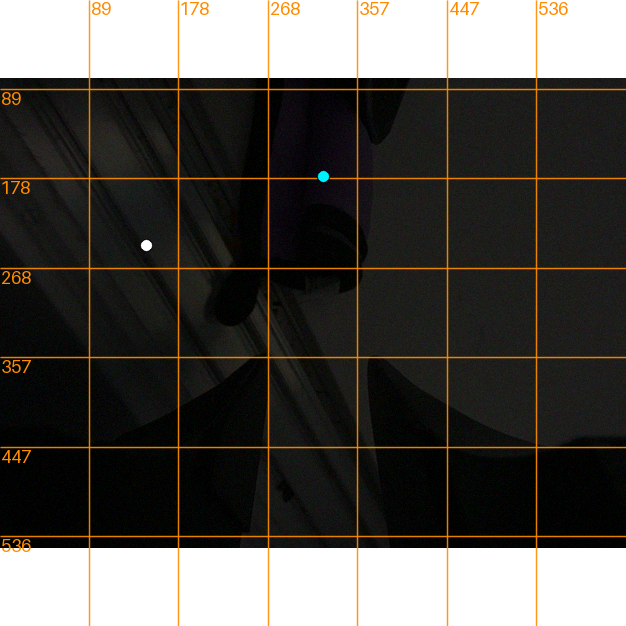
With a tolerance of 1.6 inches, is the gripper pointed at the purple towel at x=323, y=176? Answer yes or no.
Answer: yes
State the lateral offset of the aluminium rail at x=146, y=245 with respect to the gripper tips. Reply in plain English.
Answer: The horizontal offset in the image from the tool tip to the aluminium rail at x=146, y=245 is 3.4 inches to the left.
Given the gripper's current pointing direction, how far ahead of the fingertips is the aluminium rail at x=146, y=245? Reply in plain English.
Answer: Projected onto the approach axis, the distance from the fingertips to the aluminium rail at x=146, y=245 comes to 2.8 inches.
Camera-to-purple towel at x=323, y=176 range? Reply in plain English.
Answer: The purple towel at x=323, y=176 sits 7.7 inches from the camera.
